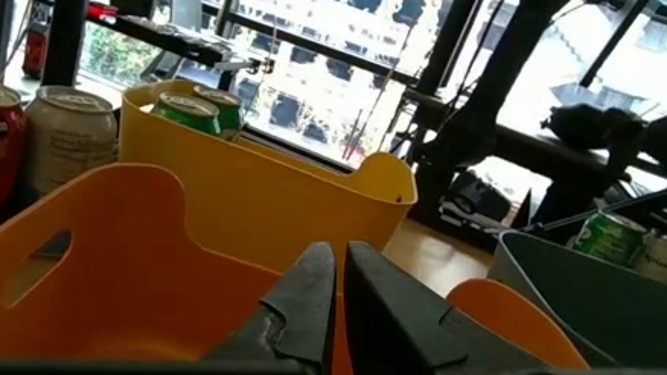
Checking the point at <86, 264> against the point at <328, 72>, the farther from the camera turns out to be the point at <328, 72>.
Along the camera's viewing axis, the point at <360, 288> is 8.9 centimetres out.
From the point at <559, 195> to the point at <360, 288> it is 105.7 centimetres.
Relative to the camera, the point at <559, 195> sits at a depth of 104.7 centimetres.
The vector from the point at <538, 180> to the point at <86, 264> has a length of 106.6 centimetres.
